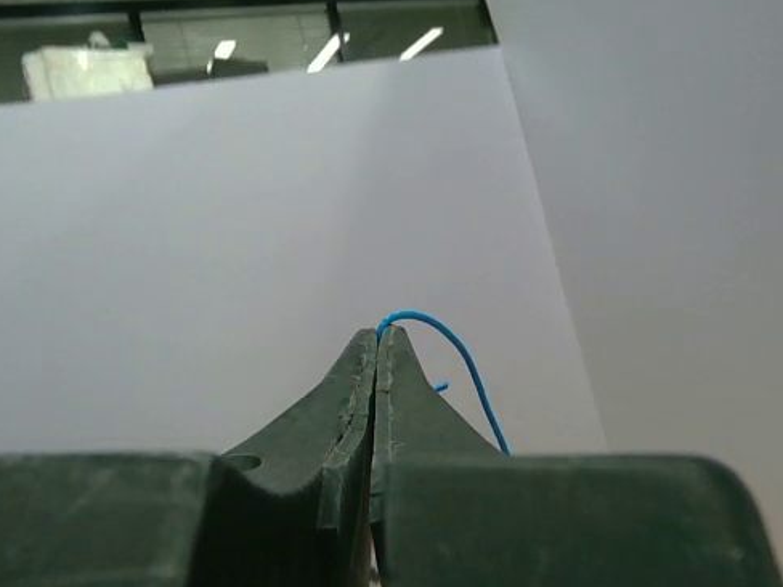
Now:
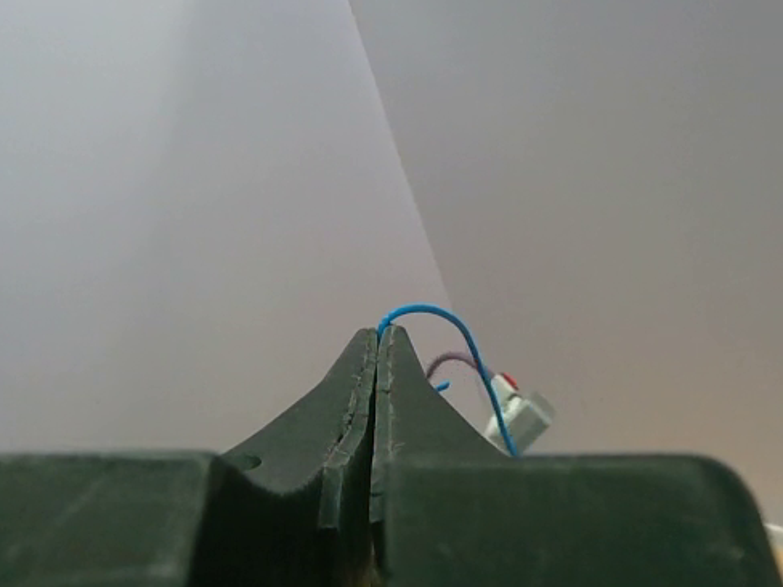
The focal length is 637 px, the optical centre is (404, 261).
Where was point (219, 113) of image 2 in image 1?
[387, 224]
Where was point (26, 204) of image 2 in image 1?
[213, 305]
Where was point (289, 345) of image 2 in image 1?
hidden
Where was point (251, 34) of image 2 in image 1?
[423, 149]
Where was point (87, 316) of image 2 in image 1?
[253, 412]
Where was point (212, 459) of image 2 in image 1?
on the gripper
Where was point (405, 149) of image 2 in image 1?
[562, 261]
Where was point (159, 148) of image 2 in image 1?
[331, 256]
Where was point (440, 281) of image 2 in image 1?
[589, 397]
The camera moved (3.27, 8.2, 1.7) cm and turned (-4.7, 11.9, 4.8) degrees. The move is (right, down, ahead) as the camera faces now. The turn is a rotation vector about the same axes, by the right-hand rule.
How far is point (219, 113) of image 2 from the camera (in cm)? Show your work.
Same point in image 1: (387, 224)
Lens distortion: small
Without the rotation = (387, 224) rotated by (4.7, -11.9, -4.8) degrees = (246, 177)
Parallax in y = 177 - 113 = 64 px
Pixels from centre = 177 - 261 = -84 px
Depth = (focal length * move down - pixels from centre * move ahead) / parallax = (637 * 8.2 - (-84) * 1.7) / 64 = (5223.4 - (-142.8)) / 64 = 5366.2 / 64 = 83.8 cm
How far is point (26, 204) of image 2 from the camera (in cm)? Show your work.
Same point in image 1: (213, 305)
Lens distortion: small
Without the rotation = (213, 305) rotated by (4.7, -11.9, -4.8) degrees = (61, 277)
Parallax in y = 277 - 204 = 73 px
Pixels from centre = 277 - 261 = 16 px
Depth = (focal length * move down - pixels from centre * move ahead) / parallax = (637 * 8.2 - 16 * 1.7) / 73 = (5223.4 - 27.2) / 73 = 5196.2 / 73 = 71.2 cm
